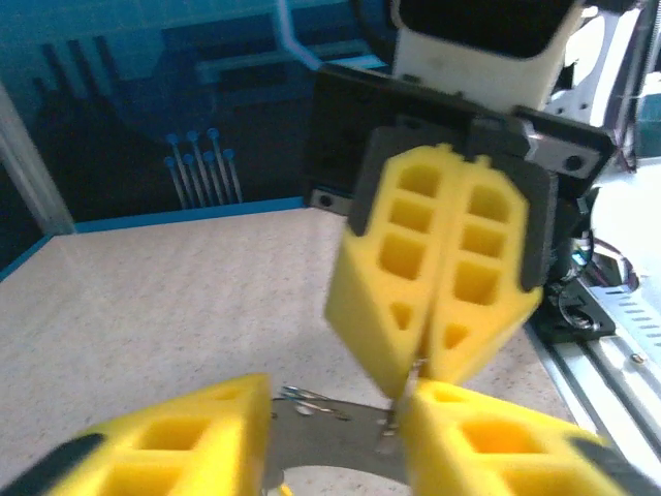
point (318,311) observed depth:
18.0 inches
point (67,379) camera depth:
16.3 inches
lens-to-point (580,327) distance:
14.5 inches
farther item, point (350,132) vs point (379,255):
point (350,132)
point (83,138) depth estimate:
27.5 inches
point (365,302) depth value:
3.7 inches
